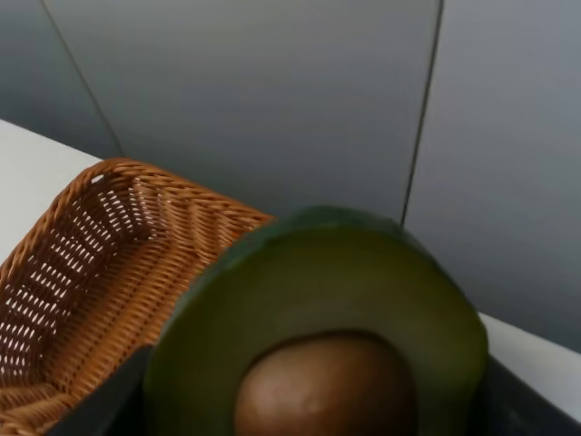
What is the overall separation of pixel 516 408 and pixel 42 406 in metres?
0.083

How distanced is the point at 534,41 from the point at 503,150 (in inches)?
4.12

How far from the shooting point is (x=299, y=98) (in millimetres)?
508

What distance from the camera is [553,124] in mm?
385

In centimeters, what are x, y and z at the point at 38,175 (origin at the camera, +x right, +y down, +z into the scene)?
(-22.0, -4.1, 48.7)

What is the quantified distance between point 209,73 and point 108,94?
20.3cm

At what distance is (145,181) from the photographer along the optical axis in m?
0.412

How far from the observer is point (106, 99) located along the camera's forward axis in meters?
0.701

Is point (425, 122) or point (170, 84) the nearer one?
point (425, 122)

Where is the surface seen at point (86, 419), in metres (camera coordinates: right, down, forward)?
(-0.036, 0.035, 0.099)

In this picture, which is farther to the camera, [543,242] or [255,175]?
[255,175]

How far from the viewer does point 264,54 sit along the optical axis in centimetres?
48.4

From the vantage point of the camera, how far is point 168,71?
1.902ft

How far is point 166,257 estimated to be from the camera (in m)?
0.433

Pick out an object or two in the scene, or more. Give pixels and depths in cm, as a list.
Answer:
- basket (86, 291): 42.2 cm
- avocado (318, 336): 9.7 cm

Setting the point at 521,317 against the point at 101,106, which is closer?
the point at 521,317

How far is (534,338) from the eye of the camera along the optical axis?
1.259ft

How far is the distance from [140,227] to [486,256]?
0.341 metres
